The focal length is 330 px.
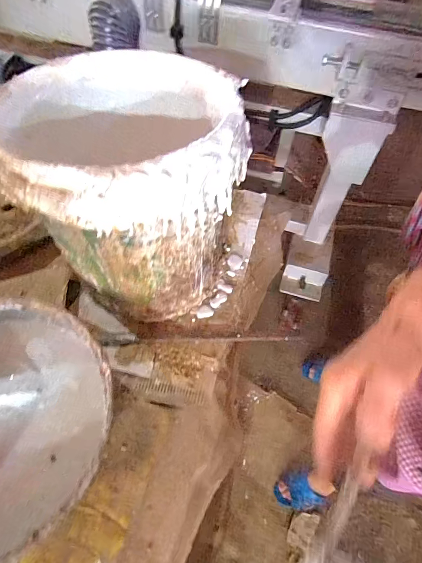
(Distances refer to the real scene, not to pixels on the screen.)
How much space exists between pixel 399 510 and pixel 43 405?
1091 millimetres

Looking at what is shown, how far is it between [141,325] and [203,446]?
182 millimetres

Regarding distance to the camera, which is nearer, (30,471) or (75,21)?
(30,471)

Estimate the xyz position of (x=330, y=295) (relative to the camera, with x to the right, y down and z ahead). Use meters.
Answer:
(0.481, 0.057, 1.312)

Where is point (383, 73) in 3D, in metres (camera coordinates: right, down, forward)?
(0.387, -0.465, 0.728)

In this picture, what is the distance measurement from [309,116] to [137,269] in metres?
0.785

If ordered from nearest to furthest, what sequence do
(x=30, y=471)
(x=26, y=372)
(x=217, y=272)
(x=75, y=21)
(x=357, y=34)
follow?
1. (x=30, y=471)
2. (x=26, y=372)
3. (x=217, y=272)
4. (x=357, y=34)
5. (x=75, y=21)

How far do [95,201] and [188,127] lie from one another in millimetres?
277

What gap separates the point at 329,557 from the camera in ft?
0.752

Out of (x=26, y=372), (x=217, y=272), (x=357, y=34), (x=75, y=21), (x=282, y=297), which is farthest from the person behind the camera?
(x=282, y=297)

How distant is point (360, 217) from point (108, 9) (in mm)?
1251

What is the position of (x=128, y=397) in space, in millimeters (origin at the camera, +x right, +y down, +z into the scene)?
(-105, 149, 426)

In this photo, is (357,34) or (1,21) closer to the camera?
(357,34)

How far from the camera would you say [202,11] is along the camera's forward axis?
2.430 feet

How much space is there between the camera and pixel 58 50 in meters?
1.016

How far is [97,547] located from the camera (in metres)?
0.340

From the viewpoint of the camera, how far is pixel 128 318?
1.595 ft

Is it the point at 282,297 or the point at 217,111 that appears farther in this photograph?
the point at 282,297

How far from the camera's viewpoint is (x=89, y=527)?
0.349 m

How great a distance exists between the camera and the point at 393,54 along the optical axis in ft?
2.288

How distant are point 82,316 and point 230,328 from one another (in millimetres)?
220

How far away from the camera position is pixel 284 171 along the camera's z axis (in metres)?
1.362

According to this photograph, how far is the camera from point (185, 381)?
0.440 metres
